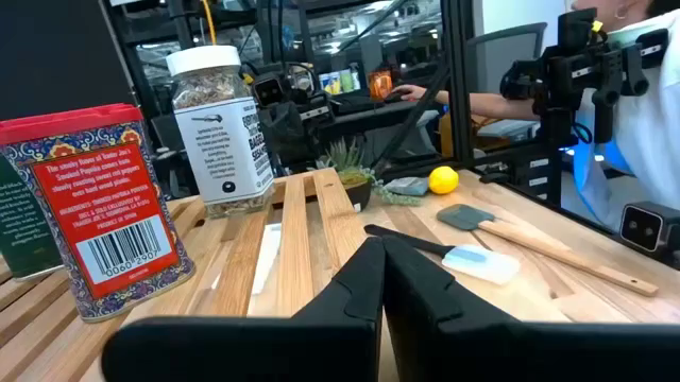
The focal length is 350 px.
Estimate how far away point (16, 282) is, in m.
0.198
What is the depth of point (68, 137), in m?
0.127
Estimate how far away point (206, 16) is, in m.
1.051
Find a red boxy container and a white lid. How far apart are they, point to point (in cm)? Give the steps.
Red boxy container: at (77, 154), depth ≈ 12.9 cm
White lid: at (210, 56), depth ≈ 21.2 cm
Difference in the image plane ≈ 7.3 cm
Depth difference = 21.2 − 12.9 = 8.3 cm
Distance = √(difference in the image plane² + depth difference²) = √(7.3² + 8.3²) = 11.1 cm
